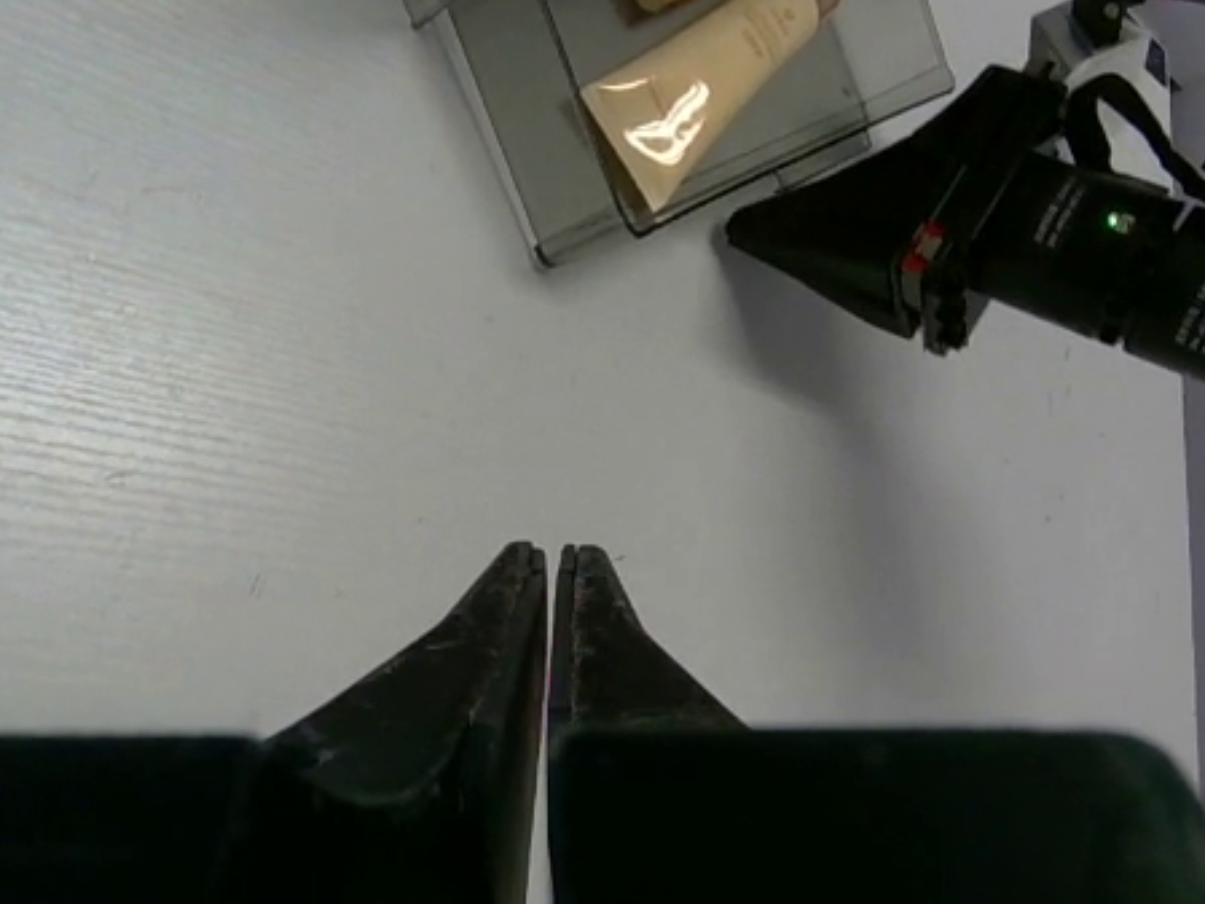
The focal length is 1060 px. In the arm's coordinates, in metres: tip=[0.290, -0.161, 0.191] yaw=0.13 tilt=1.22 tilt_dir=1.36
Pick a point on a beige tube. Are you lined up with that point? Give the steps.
Beige tube: pixel (661, 108)
Spot straight below the gripper: (130, 612)
Error right in the picture ≈ 0.170 m
Error up in the picture ≈ 0.197 m
Picture right, in the arm's axes = (cos(yaw), sin(yaw)) = (cos(0.13), sin(0.13)) = (0.992, 0.130)
Picture up, in the arm's axes = (-sin(yaw), cos(yaw)) = (-0.130, 0.992)
Move = error right × picture right + error up × picture up = 0.170 × (0.992, 0.130) + 0.197 × (-0.130, 0.992) = (0.143, 0.218) m
New position = tip + move = (0.290, -0.161) + (0.143, 0.218) = (0.433, 0.057) m
Distance to move = √(0.143² + 0.218²) = 0.261 m
Lined up (within 0.02 m)? 0.261 ≥ 0.02, so no
